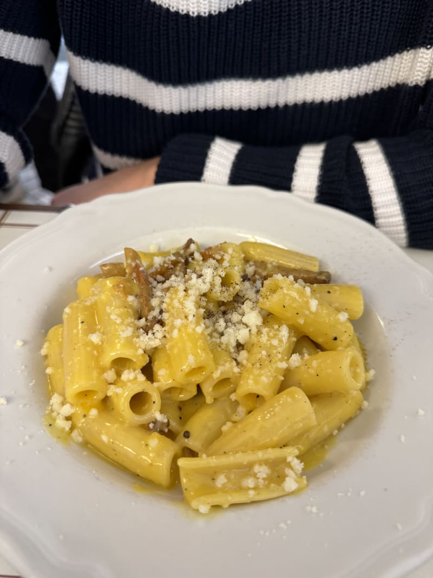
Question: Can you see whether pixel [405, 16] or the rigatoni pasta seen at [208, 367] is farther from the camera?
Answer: pixel [405, 16]

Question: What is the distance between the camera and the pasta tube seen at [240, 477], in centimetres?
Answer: 27.8 cm

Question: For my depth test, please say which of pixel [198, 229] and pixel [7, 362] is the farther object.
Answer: pixel [198, 229]

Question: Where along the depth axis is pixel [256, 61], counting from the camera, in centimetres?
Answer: 38.9 cm

